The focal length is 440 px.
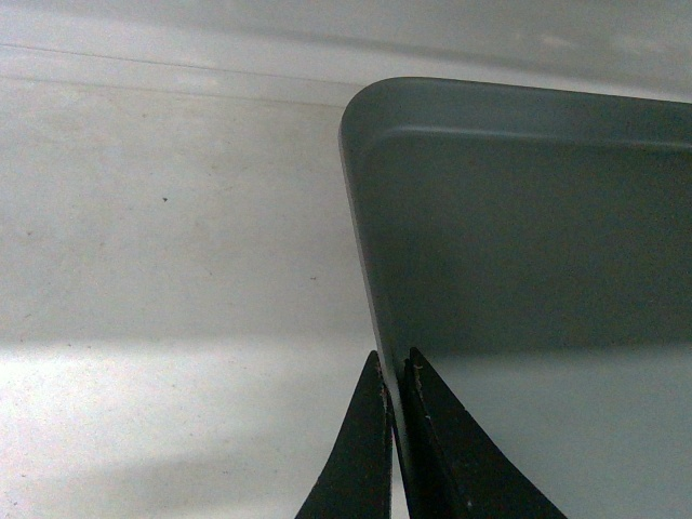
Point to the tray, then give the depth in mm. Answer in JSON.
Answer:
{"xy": [519, 271], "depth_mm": 131}

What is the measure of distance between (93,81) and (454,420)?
1.124ft

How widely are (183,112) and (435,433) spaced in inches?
11.93

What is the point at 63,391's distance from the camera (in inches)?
7.15

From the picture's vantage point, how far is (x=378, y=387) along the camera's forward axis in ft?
0.267

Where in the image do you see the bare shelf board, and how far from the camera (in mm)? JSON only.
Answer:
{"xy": [163, 271], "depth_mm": 226}

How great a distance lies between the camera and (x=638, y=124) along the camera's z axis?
18.0 centimetres

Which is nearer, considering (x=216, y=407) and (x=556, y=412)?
(x=556, y=412)

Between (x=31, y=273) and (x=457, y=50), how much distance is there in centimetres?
31.7

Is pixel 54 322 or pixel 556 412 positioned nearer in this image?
pixel 556 412

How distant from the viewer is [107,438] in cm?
17.4

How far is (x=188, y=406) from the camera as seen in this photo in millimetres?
187

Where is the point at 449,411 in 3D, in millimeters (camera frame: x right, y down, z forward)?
(16, 25, 76)

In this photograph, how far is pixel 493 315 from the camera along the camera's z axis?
118mm

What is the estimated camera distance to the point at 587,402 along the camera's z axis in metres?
0.110

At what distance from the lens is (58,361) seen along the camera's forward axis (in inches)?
7.43

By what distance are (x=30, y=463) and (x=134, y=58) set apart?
0.849 ft

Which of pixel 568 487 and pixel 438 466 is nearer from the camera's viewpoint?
pixel 438 466

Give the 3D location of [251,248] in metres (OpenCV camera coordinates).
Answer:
(-0.058, -0.011, 0.246)
